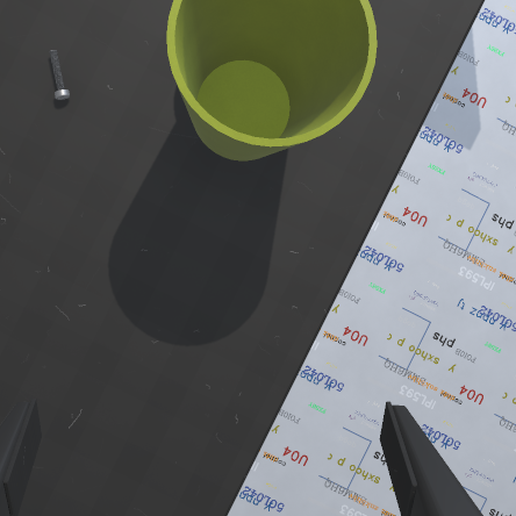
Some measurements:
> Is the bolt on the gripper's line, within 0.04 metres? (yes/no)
no
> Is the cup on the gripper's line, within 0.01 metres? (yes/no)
no
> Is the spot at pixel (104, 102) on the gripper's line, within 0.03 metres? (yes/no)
no
